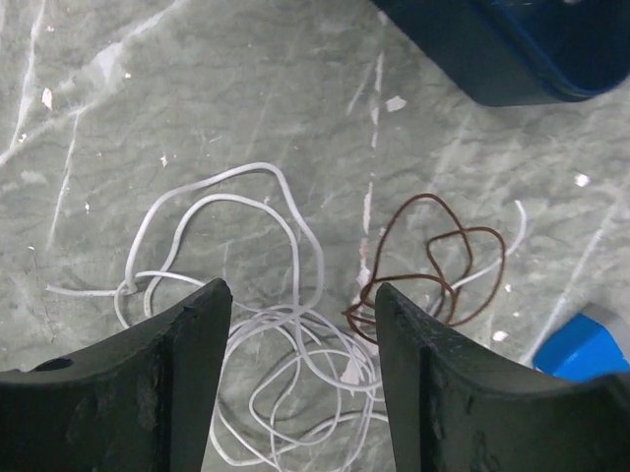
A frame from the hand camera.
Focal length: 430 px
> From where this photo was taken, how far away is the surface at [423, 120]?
roughly 19.7 cm
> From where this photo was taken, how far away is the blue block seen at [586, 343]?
roughly 22.5 cm
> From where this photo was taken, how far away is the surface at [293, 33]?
roughly 17.8 cm
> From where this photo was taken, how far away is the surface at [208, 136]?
roughly 18.2 cm
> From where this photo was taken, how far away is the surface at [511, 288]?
roughly 23.1 cm
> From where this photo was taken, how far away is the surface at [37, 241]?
roughly 18.0 cm
